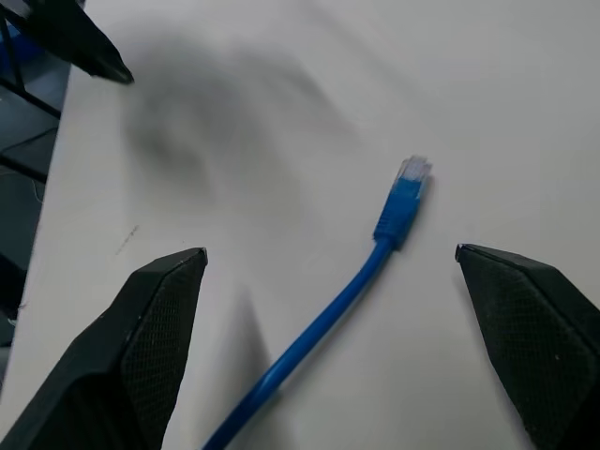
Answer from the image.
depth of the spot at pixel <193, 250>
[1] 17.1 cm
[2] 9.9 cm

2

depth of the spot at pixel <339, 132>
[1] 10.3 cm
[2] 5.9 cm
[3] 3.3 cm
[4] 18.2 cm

4

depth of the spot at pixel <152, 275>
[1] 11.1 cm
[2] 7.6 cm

2

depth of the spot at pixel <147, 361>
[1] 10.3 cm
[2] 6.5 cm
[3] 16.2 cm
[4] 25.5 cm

2

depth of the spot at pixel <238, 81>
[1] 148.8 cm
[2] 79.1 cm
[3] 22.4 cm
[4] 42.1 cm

3

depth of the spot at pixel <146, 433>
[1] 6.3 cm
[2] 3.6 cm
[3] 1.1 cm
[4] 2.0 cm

1

